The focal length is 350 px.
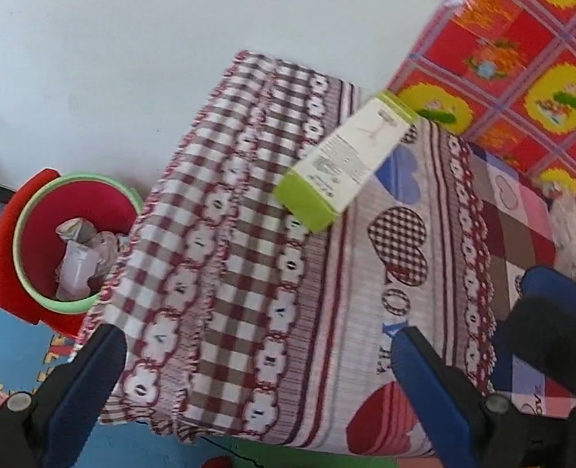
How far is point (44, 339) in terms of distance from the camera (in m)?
0.789

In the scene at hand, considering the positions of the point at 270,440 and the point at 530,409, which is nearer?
the point at 270,440

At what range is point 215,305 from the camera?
245 mm

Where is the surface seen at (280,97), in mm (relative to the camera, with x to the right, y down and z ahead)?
(-7, -150, 366)

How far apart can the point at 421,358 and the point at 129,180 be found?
0.724 meters

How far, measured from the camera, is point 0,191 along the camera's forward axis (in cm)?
83.2

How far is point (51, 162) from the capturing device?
2.211 ft

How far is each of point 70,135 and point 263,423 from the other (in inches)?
25.26

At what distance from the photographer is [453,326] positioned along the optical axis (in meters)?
0.304

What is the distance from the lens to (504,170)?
456 mm

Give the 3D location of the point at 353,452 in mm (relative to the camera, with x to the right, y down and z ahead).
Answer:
(55, 172, 236)

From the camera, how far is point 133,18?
0.363m

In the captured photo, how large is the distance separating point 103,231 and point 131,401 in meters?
0.508

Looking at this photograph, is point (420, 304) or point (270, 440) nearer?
point (270, 440)

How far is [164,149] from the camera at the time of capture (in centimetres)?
59.1

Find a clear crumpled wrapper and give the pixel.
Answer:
[568,229]

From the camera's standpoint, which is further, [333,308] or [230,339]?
[333,308]

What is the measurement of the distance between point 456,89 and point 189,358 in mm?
424
